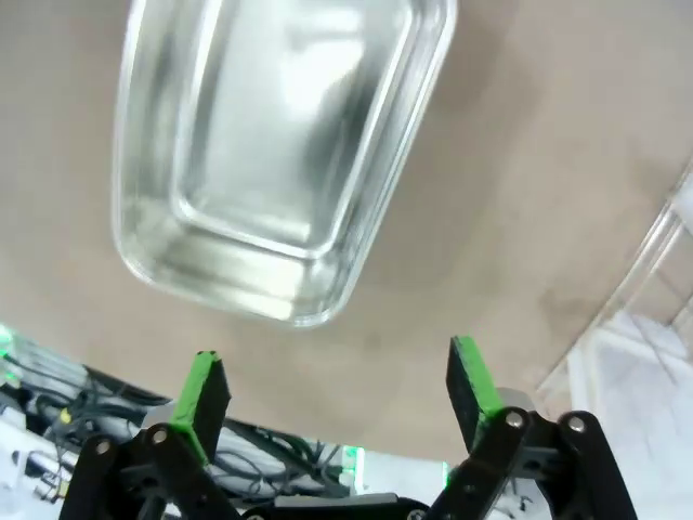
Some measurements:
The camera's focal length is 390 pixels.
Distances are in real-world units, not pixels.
Report the point-to-point distance between the spot at (648,442) and the spot at (165,160). Roughly is fine.
Around 14 inches.
What distance is the spot at (454,107) from the camera at? Roughly is fine.
Maybe 8 inches.
Guess how far the spot at (392,309) is from the lens. Roughly is fine.
Somewhere near 11 inches.
depth from camera for the spot at (252,232)
Roughly is fine.
Looks like 9 inches.
